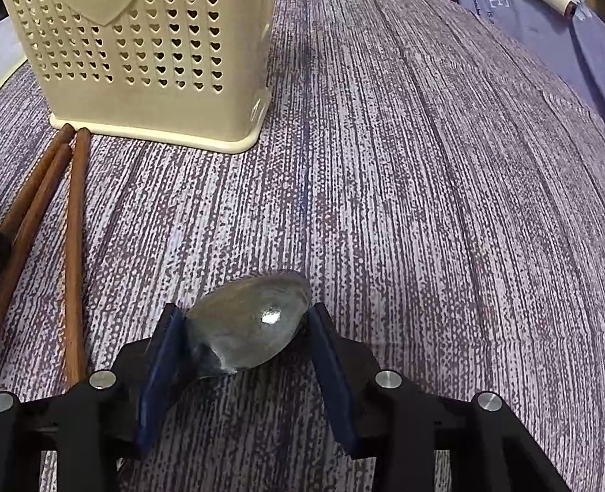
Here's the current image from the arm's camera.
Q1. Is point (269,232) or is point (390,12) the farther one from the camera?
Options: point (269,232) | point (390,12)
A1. point (390,12)

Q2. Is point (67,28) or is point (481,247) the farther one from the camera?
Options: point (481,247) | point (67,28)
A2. point (481,247)

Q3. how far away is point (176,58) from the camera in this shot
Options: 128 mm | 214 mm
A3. 128 mm

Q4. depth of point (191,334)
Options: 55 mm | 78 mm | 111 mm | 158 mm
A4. 111 mm

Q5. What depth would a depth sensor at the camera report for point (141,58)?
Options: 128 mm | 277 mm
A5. 128 mm

